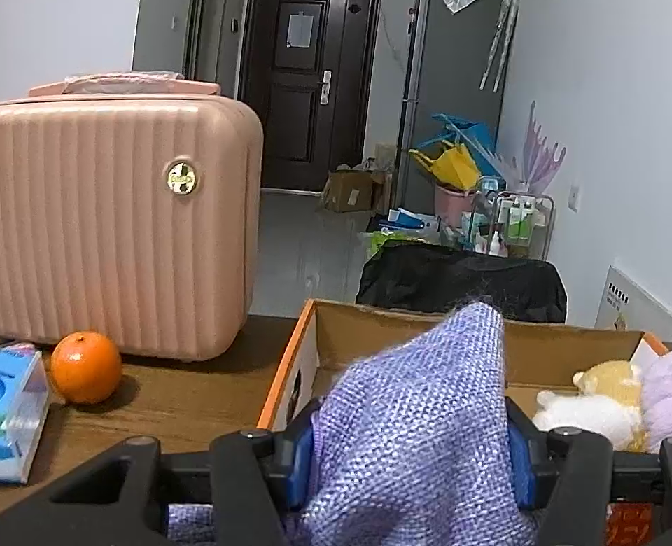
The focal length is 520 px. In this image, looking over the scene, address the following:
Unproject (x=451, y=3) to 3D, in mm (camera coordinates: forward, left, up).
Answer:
(2603, -597, 1515)

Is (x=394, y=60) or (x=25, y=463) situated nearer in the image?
(x=25, y=463)

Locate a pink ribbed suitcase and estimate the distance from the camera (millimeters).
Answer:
(101, 218), 413 millimeters

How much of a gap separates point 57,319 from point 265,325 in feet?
0.734

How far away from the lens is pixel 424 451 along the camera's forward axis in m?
0.111

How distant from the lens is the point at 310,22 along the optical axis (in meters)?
4.277

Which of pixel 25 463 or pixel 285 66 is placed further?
pixel 285 66

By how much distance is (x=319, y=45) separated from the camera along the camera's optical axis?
4.352 m

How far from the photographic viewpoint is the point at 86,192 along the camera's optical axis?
1.331 ft

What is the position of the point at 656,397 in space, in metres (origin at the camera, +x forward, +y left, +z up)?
(0.192, -0.137, -0.055)

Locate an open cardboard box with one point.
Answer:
(304, 344)

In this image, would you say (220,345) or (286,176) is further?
(286,176)

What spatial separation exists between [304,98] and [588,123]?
3.263 meters

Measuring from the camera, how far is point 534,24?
2265mm

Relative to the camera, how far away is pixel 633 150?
1.335m

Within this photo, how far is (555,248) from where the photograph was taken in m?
1.890

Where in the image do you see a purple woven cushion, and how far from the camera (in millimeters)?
[416,429], 114 millimeters

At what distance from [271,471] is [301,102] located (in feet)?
15.435

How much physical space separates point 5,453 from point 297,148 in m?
4.561

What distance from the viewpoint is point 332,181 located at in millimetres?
4242
